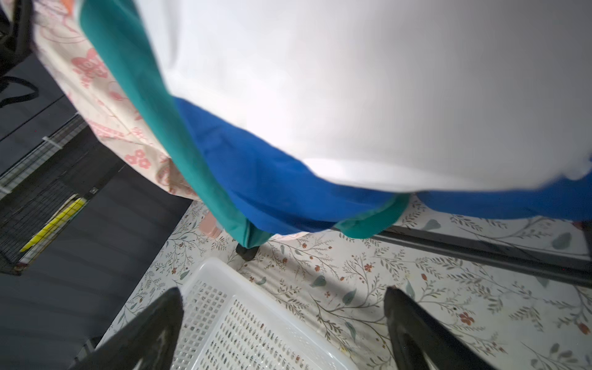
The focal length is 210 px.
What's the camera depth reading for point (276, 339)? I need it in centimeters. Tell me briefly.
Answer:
The camera is separated from point (276, 339) by 37.5 centimeters.
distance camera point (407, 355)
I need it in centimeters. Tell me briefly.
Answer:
From the lens, point (407, 355) is about 8.1 centimeters away.
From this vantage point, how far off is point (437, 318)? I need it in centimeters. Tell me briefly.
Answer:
The depth at point (437, 318) is 30.1 centimeters.
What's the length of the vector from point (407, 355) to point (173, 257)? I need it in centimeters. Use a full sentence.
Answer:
The actual distance between point (407, 355) and point (173, 257) is close to 69.1 centimeters.
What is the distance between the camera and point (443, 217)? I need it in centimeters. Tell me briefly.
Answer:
Along the camera's viewing axis, point (443, 217) is 37.3 centimeters out.
